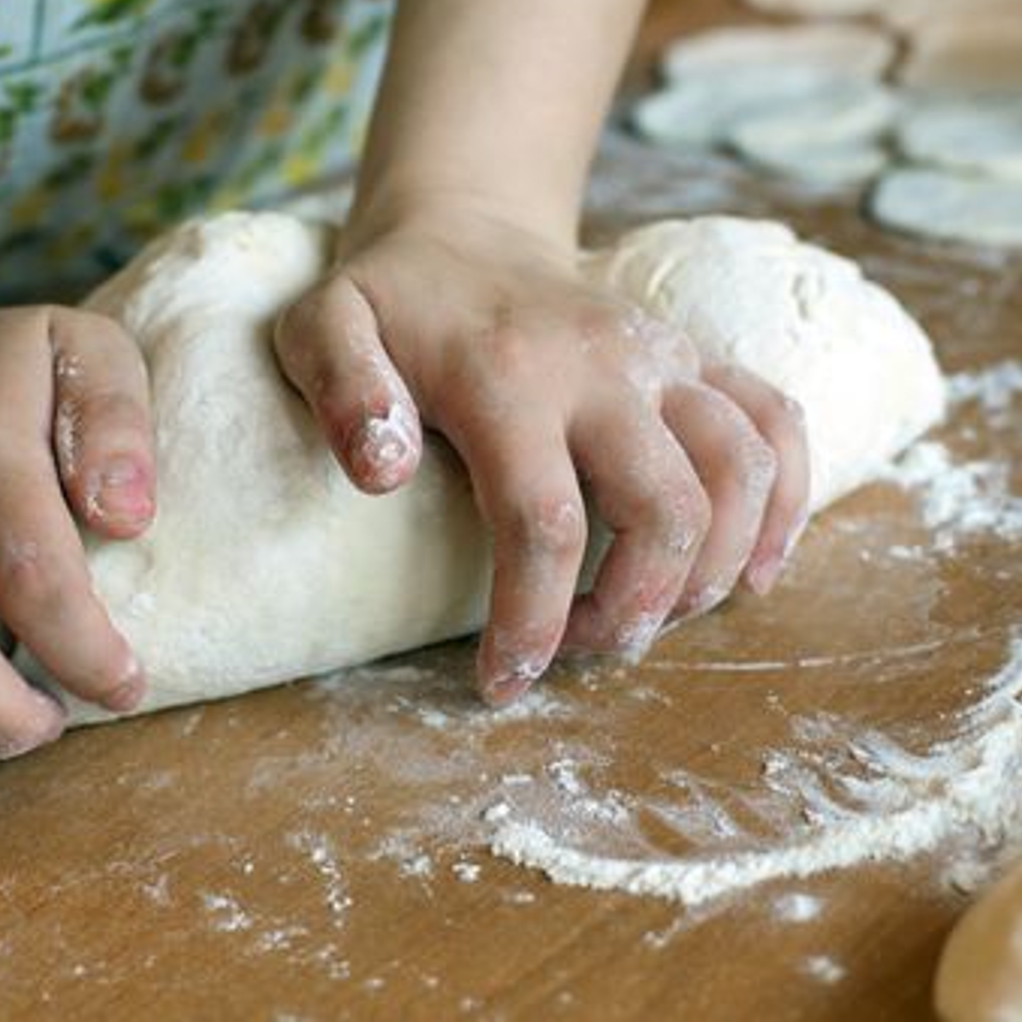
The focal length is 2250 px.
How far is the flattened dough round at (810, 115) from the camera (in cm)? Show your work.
Endpoints: (725, 136), (894, 103)
Actual size ≈ 5.0 cm
Size in pixels = √((894 − 725)² + (136 − 103)²) = 172 px
Distance from the camera = focal length × actual size / size in pixels = 2250 × 5.0 / 172 = 65.4 cm
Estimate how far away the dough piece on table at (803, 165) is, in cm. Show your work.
Endpoints: (749, 162), (886, 154)
Actual size ≈ 3.8 cm
Size in pixels = √((886 − 749)² + (162 − 154)²) = 137 px
Distance from the camera = focal length × actual size / size in pixels = 2250 × 3.8 / 137 = 62.4 cm
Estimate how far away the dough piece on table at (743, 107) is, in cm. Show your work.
Endpoints: (631, 113), (891, 102)
Actual size ≈ 7.8 cm
Size in pixels = √((891 − 631)² + (113 − 102)²) = 260 px
Distance from the camera = focal length × actual size / size in pixels = 2250 × 7.8 / 260 = 67.5 cm
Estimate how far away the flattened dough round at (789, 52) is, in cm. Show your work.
Endpoints: (661, 55), (895, 49)
Actual size ≈ 7.5 cm
Size in pixels = √((895 − 661)² + (55 − 49)²) = 234 px
Distance from the camera = focal length × actual size / size in pixels = 2250 × 7.5 / 234 = 72.1 cm
